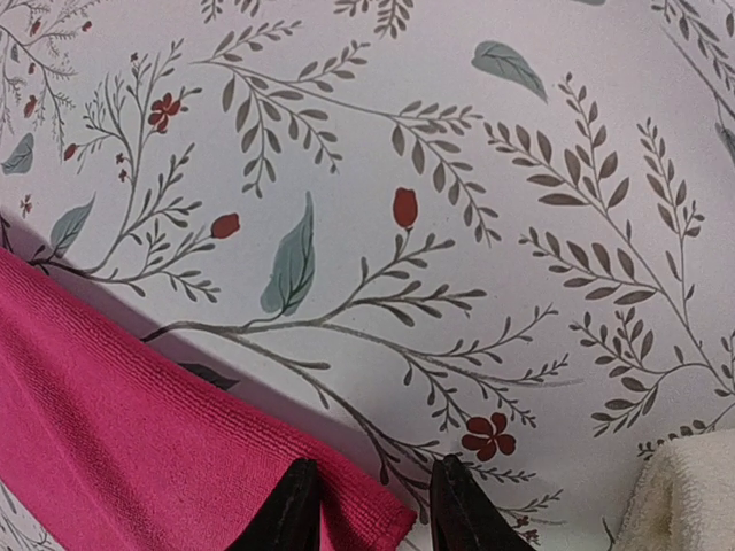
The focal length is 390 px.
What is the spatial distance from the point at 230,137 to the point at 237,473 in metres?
0.099

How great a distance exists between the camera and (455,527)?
0.070 meters

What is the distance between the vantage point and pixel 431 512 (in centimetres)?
9.4

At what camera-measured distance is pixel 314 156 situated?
0.100 m

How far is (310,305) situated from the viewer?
101 mm

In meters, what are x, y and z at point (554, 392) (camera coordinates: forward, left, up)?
(0.091, -0.048, -0.031)

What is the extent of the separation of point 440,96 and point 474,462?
97mm

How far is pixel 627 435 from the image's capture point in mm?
87

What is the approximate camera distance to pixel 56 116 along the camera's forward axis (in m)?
0.119

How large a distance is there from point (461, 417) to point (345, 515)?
4.2 cm

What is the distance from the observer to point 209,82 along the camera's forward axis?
10.5 cm

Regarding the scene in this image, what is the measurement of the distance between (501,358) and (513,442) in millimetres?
24

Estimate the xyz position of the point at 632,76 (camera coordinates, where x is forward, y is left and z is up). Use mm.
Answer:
(83, -74, 55)

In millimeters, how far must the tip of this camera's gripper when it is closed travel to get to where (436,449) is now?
18

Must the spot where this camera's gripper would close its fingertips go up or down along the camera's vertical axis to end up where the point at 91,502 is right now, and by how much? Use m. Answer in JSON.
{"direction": "down", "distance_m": 0.042}

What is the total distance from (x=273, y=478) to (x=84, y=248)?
0.103 meters

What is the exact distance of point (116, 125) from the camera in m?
0.112

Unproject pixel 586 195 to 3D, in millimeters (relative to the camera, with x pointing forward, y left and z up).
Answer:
(88, -55, 20)

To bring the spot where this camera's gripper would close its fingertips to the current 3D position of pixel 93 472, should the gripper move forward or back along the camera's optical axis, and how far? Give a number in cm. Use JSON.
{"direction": "forward", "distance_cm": 1.8}

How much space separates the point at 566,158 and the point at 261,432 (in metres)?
0.109

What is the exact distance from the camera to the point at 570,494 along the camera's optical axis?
9.0cm

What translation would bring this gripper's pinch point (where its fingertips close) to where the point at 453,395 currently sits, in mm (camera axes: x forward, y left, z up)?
(2, -20, 21)
